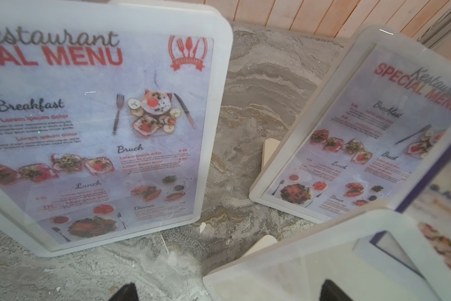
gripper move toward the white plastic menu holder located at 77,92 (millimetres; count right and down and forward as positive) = [-77, -71, 52]
